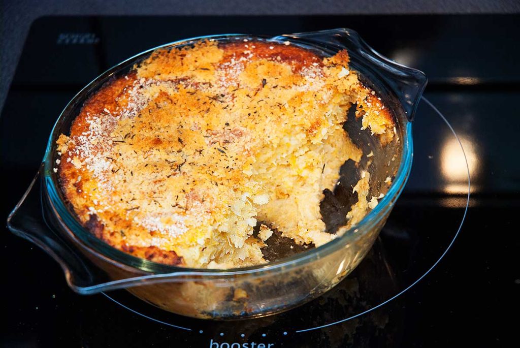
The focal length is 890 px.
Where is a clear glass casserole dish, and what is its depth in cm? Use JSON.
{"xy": [241, 281], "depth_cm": 48.2}
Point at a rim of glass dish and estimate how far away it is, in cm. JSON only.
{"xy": [234, 271], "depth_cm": 47.3}
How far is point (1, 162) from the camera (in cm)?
63.0
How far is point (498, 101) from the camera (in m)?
0.655
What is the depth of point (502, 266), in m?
0.557
